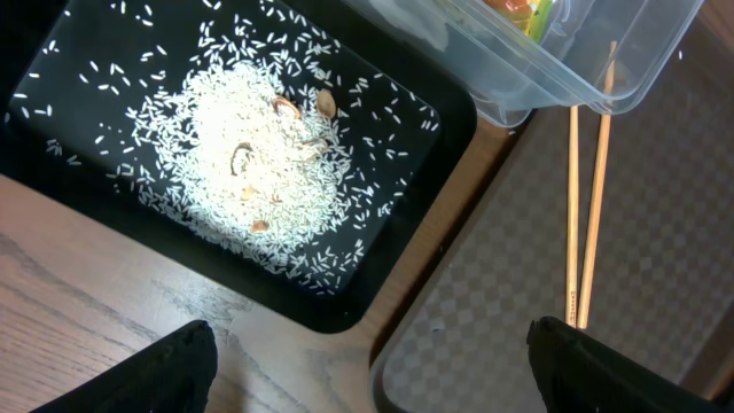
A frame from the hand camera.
The camera depth at the spot at pixel column 287, row 82 is 25.7 cm.
The depth of the spot at pixel column 234, row 52 is 24.8 cm.
The distance between the lens and the spot at pixel column 194, row 87 is 24.6 cm.
The spot at pixel column 614, row 17 is at a depth of 24.0 cm.
In this image, the depth of the spot at pixel column 403, row 18 is roughly 22.8 cm.
Relative to the camera, the spot at pixel column 330, row 96 sits at a depth of 26.3 cm.
